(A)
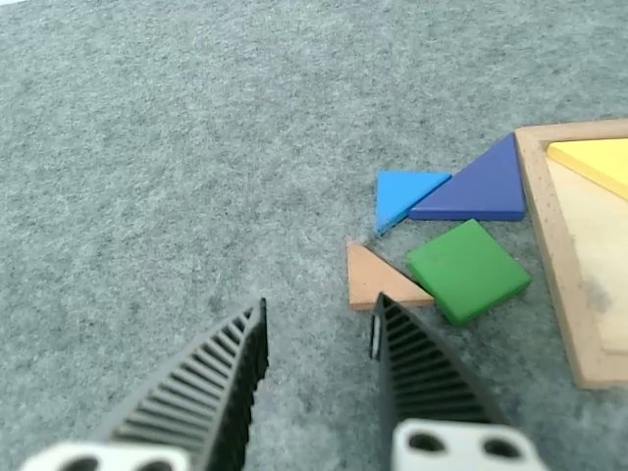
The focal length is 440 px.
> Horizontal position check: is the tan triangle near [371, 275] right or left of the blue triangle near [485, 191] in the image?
Left.
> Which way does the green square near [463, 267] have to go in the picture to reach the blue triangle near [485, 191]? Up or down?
Up.
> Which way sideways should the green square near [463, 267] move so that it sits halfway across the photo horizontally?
Left.
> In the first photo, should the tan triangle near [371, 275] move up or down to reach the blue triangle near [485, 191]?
Up.
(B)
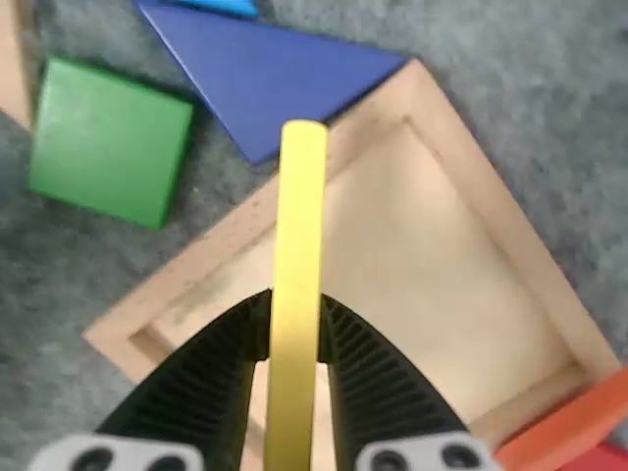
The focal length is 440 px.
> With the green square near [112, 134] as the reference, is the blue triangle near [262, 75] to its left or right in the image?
Right.
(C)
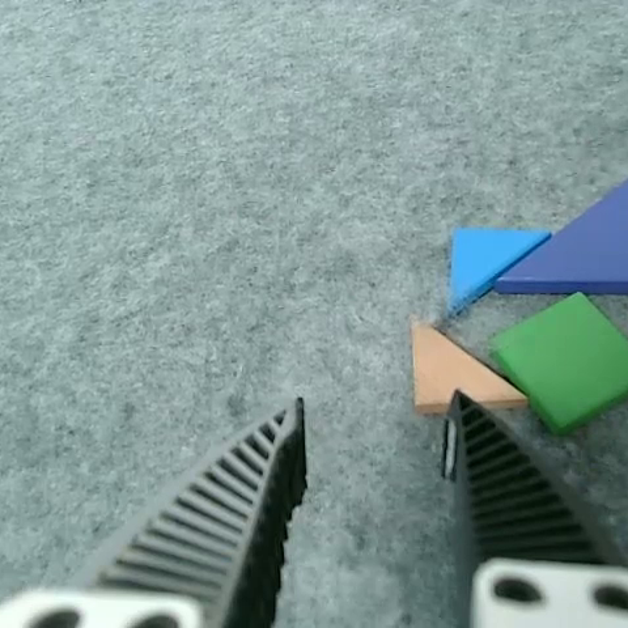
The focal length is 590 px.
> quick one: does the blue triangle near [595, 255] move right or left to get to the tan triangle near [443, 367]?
Left.
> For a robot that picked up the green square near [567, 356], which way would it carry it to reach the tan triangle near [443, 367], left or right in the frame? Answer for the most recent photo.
Left.
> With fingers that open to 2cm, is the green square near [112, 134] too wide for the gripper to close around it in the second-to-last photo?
Yes.
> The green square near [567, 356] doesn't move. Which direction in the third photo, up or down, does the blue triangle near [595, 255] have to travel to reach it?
Down.
